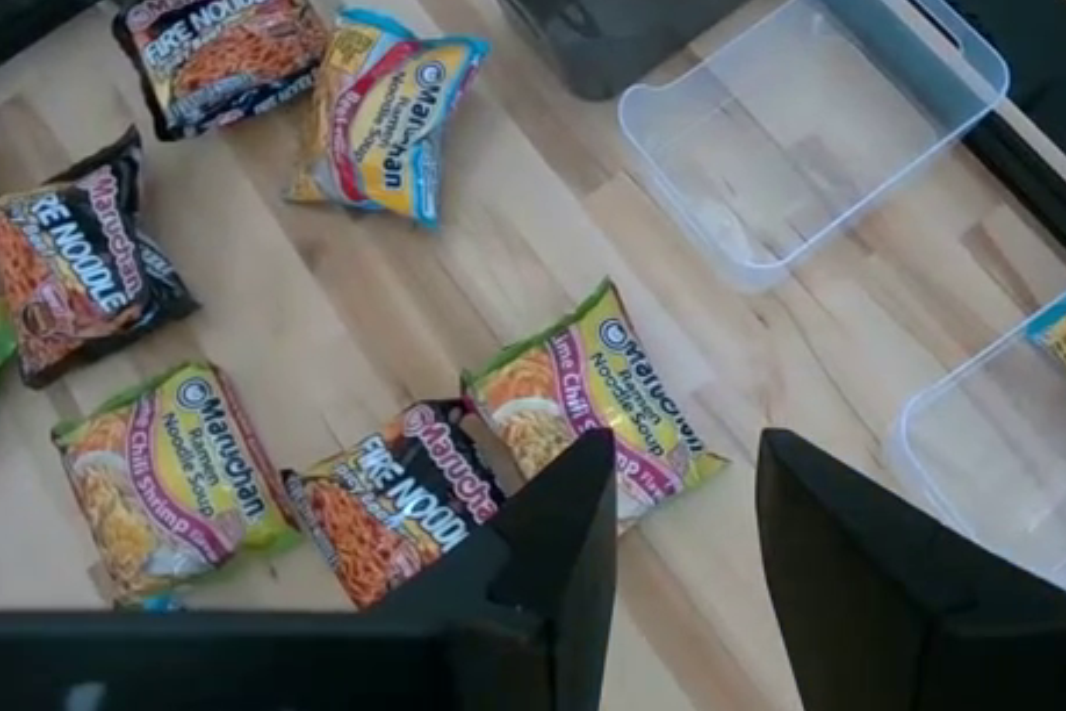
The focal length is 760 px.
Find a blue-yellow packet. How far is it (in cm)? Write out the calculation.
Position in the image: (393, 77)
Opposite edges: (364, 207), (410, 31)
Apparent span = sqrt((410 - 364)**2 + (207 - 31)**2) = 182 px
True span ~ 12.6 cm
Distance = focal length * true span / apparent span = 760 * 12.6 / 182 = 52.6 cm
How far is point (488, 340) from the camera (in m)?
0.495
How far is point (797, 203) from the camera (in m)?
0.500
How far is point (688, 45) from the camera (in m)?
0.533
